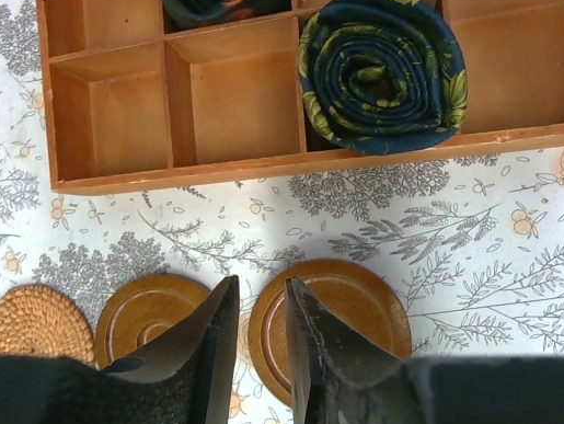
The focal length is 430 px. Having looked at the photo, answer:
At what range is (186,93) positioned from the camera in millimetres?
301

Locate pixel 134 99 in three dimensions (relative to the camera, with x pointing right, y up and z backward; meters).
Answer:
(-0.111, 0.084, -0.320)

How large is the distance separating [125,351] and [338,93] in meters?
0.237

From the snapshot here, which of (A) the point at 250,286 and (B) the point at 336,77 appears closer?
(B) the point at 336,77

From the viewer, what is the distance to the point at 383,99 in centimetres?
25.8

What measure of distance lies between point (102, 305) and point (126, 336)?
3.4 cm

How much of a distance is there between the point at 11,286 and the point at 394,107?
1.065ft

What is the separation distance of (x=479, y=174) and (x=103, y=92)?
0.274 metres

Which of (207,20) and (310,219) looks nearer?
(207,20)

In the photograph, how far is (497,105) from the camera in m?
0.278

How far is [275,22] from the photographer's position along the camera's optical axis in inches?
10.26

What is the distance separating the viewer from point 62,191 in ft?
0.931

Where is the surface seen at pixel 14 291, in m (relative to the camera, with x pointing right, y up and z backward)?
(-0.217, -0.065, -0.333)

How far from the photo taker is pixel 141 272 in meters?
0.320

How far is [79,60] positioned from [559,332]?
359mm

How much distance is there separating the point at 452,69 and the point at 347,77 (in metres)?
0.059

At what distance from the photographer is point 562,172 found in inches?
10.83

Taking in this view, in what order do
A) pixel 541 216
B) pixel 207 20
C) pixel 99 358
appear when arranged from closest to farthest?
pixel 207 20 → pixel 541 216 → pixel 99 358

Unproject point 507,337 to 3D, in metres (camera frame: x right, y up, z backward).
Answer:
(0.146, -0.082, -0.278)

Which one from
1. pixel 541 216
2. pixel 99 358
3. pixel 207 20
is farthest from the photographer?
pixel 99 358

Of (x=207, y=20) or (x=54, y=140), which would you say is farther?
(x=54, y=140)

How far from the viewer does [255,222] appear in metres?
0.307

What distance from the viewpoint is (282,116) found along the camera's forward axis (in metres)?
0.300
